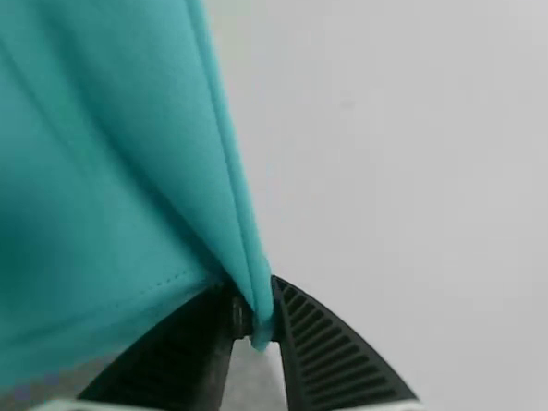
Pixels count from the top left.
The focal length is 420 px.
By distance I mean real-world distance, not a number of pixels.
Going straight from the spot at (313,387) to the spot at (289,307) covers 3.2cm.
The spot at (166,397) and the spot at (382,393) are 4.2cm apart.
Comparing the spot at (313,387) with the spot at (289,307), the object at greater depth is the spot at (289,307).
The distance from the camera to the spot at (338,370) is 8.9cm.
The distance from the camera to the spot at (382,393) is 8.2cm.
The spot at (166,397) appears at a camera distance of 8.1cm.
The estimated distance from the spot at (335,400) to the spot at (324,370) is 0.8cm.
The spot at (335,400) lies at roughly 8.1cm from the camera.
